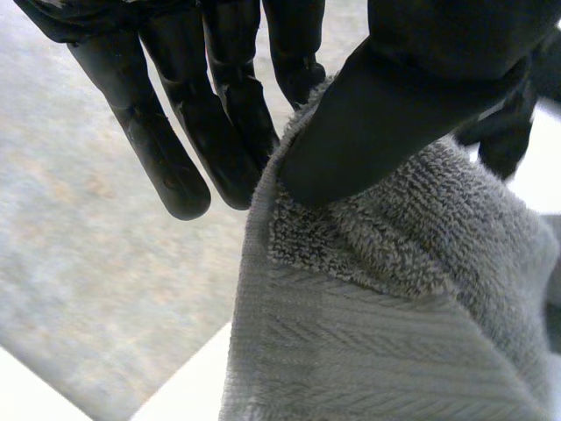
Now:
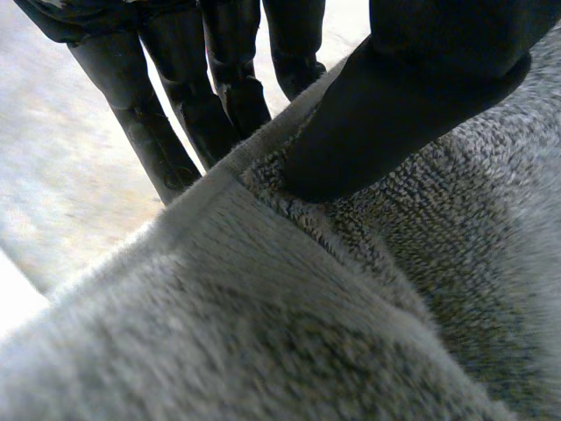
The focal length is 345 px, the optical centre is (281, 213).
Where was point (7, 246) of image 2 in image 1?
out of view
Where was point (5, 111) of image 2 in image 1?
out of view
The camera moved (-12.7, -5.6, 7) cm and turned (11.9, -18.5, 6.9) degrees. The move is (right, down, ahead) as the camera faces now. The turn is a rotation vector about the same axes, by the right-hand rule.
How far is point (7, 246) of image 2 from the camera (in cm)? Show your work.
Match in image 1: out of view, so can't triangulate
Depth ≈ 70.3 cm
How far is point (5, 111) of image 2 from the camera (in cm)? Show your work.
Match in image 1: out of view, so can't triangulate
Depth ≈ 75.4 cm
